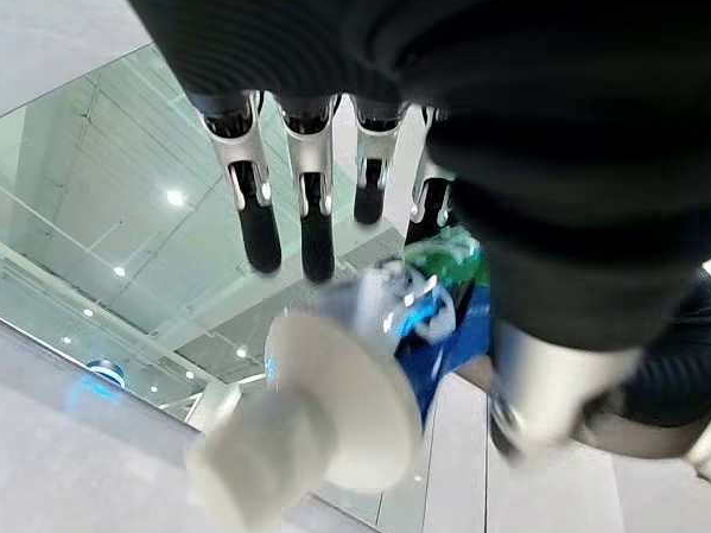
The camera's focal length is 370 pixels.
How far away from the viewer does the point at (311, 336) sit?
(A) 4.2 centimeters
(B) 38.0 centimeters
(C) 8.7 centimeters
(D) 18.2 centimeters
C
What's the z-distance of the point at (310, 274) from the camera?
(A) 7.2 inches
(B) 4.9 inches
A
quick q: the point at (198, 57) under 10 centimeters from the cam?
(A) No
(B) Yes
B
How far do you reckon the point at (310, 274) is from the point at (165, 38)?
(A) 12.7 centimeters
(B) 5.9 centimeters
A
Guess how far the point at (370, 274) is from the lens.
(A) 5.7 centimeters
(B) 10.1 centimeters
B
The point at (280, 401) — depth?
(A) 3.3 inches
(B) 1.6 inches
A
